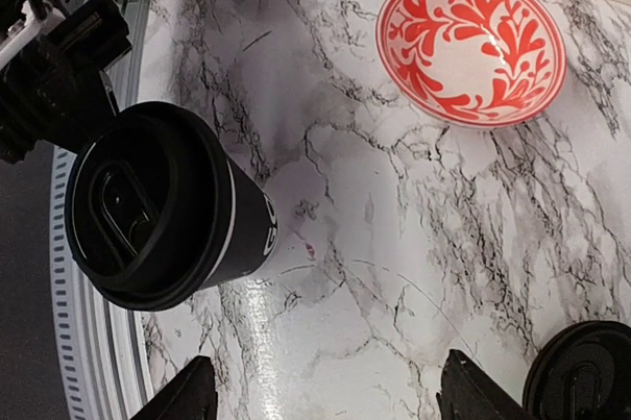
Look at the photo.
Centering the tool tip on the black lid @ (149, 189) calls for a sideways translation of 7.5 cm left.
To be level with the red patterned bowl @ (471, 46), the gripper must still advance 18.4 cm.
Along the gripper's pointing direction, the black lid @ (149, 189) lies ahead of the fingertips by 6.6 cm.
Centering the claw on the red patterned bowl means moving it 10.2 cm right and 8.3 cm up.
In my own camera frame, to point at the black lid @ (149, 189) I have to go up.
